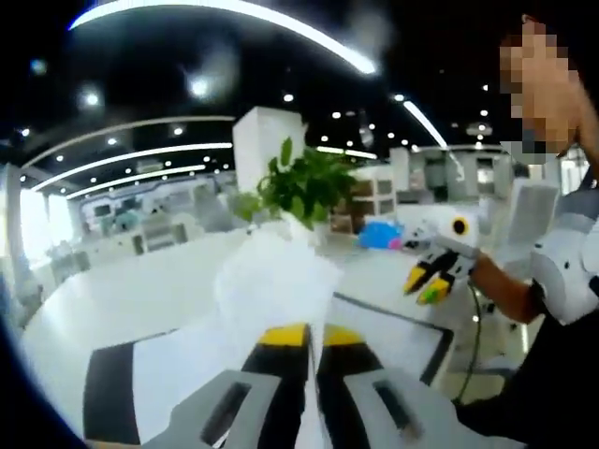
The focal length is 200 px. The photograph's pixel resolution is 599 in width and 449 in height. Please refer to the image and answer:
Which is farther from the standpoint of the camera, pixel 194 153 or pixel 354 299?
pixel 194 153

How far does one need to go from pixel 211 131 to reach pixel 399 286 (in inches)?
196.31

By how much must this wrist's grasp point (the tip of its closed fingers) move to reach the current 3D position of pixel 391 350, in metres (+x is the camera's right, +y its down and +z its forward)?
(0.107, 0.098, 0.072)

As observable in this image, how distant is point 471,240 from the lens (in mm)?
223

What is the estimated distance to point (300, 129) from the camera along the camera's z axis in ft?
12.25

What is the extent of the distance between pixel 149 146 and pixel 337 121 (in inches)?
176.62

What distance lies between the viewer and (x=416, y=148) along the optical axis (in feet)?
14.14

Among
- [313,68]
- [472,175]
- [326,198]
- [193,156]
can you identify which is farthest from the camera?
[193,156]

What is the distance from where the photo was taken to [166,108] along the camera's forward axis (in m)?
2.41

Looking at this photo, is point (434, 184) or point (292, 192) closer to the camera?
point (292, 192)

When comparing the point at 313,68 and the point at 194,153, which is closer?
the point at 313,68

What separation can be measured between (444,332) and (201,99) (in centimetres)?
397.3

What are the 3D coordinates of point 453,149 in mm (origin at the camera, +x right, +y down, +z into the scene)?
(3649, -2007, 3671)

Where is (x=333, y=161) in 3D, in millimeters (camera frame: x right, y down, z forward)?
(85, -218, 606)

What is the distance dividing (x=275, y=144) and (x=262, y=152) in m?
0.33

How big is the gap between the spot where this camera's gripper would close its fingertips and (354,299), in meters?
0.23

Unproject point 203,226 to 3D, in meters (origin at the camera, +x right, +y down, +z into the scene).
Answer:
(-1.163, -0.032, 2.029)

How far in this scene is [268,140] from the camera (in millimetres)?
3247

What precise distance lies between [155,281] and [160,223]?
2.18 metres

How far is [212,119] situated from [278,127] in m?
1.47

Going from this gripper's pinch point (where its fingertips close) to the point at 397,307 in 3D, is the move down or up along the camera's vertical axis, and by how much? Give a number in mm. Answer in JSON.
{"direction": "down", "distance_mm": 76}

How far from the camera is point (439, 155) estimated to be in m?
3.98

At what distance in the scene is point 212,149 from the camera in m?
4.63

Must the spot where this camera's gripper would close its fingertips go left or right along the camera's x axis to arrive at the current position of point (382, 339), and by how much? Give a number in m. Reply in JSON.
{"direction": "right", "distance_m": 0.102}

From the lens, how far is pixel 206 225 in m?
2.06

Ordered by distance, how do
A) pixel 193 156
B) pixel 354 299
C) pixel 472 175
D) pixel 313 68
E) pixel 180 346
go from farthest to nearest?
1. pixel 193 156
2. pixel 472 175
3. pixel 313 68
4. pixel 354 299
5. pixel 180 346

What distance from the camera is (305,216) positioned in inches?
22.80
